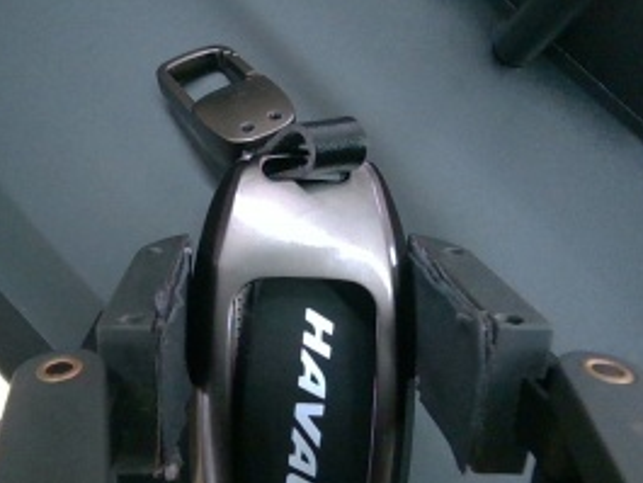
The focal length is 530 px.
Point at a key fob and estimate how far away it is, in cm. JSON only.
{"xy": [299, 348], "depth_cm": 8.3}
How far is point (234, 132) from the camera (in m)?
0.120
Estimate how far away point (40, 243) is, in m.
0.137
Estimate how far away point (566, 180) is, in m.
0.137
